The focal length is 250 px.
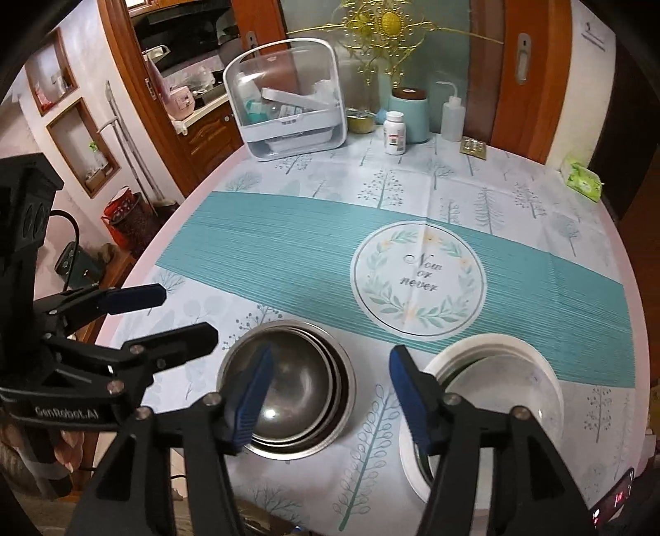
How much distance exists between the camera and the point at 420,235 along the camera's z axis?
1.259ft

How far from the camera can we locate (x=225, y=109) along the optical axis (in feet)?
4.190

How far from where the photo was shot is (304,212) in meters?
0.446

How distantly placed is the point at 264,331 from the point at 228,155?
1.655 metres

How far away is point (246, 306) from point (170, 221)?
36.0cm

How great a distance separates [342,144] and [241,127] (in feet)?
0.846

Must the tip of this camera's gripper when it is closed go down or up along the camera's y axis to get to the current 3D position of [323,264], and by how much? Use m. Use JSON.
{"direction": "up", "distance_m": 0.065}

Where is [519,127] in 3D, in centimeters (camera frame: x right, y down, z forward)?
(52.7, -43.8, 45.3)

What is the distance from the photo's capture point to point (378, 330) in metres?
0.311

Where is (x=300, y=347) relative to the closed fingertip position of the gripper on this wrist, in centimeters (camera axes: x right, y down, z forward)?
(-3.0, 2.4, 10.6)

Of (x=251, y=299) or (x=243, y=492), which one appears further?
(x=251, y=299)

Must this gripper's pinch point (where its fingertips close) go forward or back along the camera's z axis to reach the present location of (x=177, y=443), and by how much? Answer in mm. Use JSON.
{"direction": "back", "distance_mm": 69}

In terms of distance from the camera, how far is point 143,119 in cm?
78.1

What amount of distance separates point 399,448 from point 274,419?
134 millimetres

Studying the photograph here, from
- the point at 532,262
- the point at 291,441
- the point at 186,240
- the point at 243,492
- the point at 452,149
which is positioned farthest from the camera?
the point at 452,149

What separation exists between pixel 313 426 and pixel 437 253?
298mm

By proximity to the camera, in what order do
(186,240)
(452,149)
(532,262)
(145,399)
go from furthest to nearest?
(452,149) → (186,240) → (532,262) → (145,399)

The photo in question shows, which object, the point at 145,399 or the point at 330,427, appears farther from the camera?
the point at 145,399

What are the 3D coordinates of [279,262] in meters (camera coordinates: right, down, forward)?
(-0.081, -0.034, 0.391)

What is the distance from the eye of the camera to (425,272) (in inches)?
13.64

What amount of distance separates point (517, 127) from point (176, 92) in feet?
5.259

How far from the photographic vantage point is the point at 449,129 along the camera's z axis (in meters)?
0.529

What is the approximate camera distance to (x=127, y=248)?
114.3 cm

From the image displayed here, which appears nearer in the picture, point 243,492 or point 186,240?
point 243,492

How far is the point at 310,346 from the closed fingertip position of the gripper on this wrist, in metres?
0.108

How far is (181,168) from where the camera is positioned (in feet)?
3.603

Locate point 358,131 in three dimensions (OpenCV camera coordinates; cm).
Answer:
(7.5, -41.8, 59.9)
